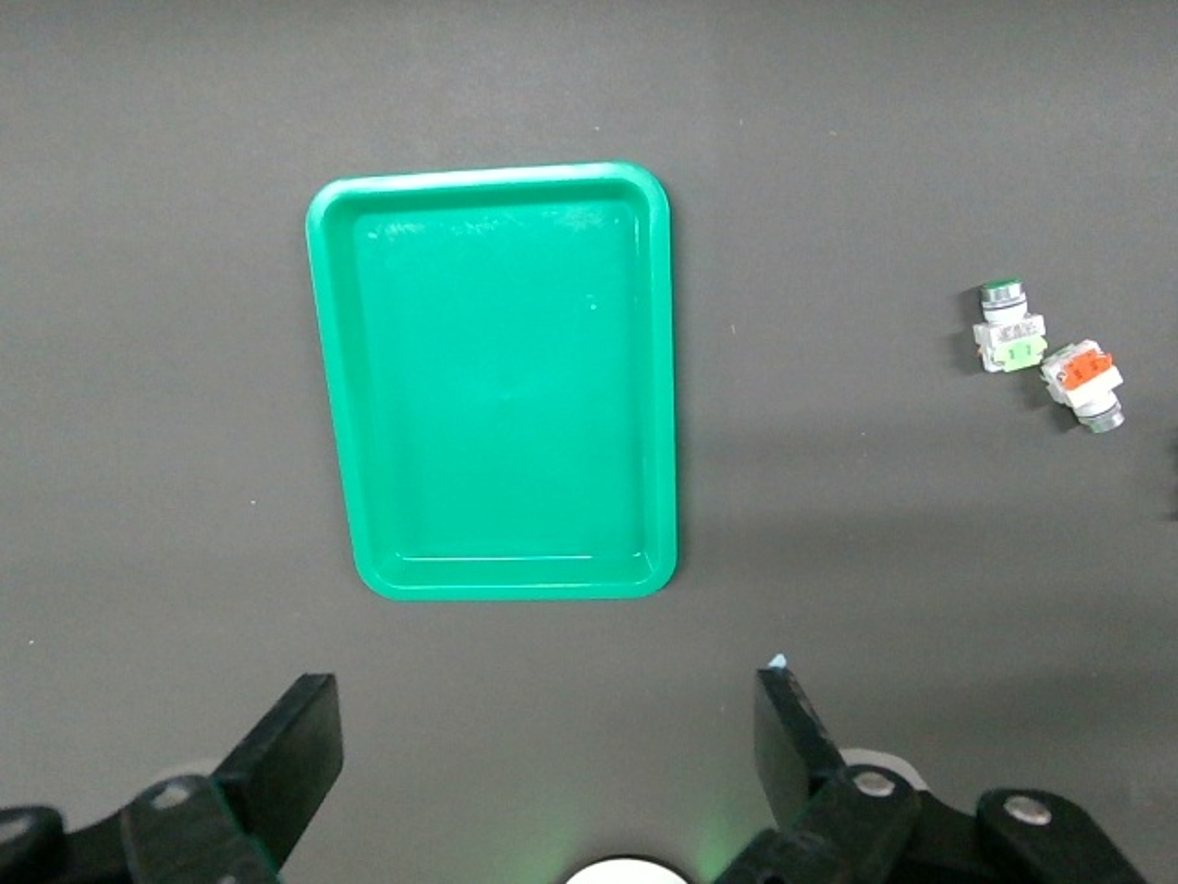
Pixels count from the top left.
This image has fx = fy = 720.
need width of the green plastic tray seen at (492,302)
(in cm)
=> 26.5 centimeters
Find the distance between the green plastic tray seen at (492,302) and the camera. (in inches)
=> 21.6 inches
